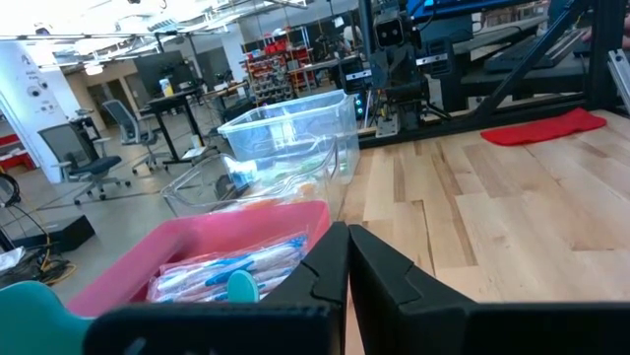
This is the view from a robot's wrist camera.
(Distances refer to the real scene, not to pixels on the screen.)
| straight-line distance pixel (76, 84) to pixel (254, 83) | 7.7ft |
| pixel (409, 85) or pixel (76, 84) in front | pixel (409, 85) |
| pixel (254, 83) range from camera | 14.0ft |
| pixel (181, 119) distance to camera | 13.8ft |
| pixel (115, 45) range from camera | 13.9ft |
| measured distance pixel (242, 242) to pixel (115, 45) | 16.4ft |
